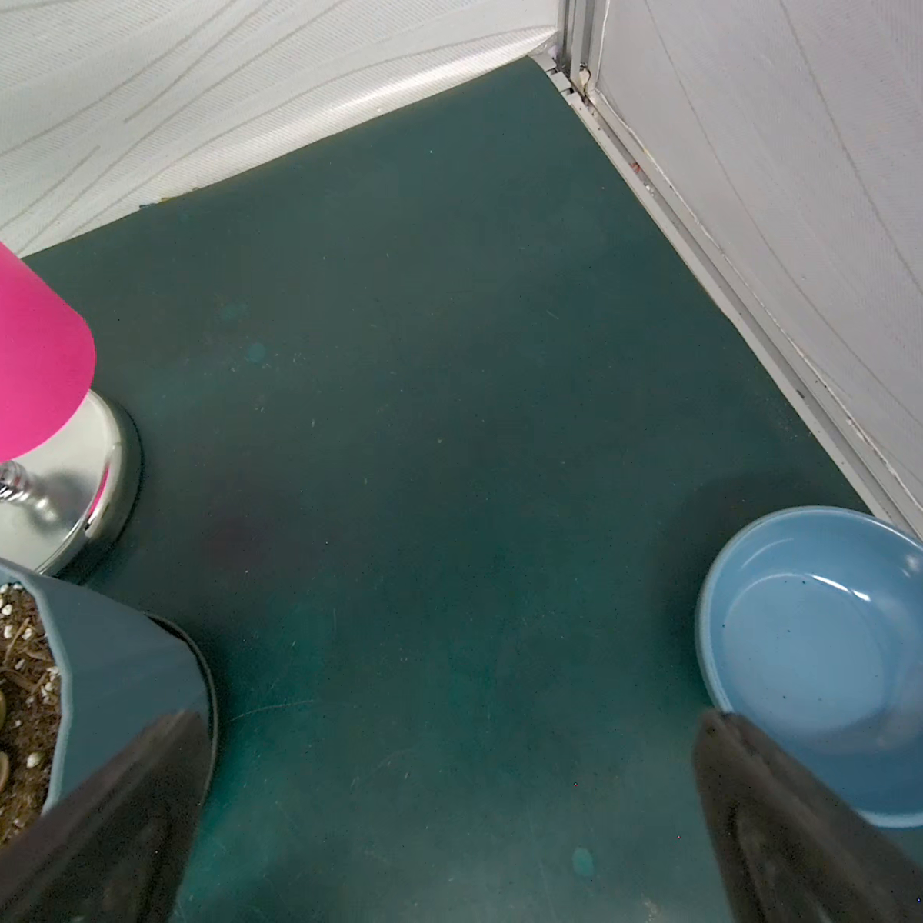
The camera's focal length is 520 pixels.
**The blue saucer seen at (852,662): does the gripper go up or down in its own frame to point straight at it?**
down

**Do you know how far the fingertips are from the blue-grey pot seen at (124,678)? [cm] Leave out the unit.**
16.7

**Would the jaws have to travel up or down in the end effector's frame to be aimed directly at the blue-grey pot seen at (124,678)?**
down

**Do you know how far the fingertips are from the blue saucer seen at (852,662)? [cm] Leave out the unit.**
26.1

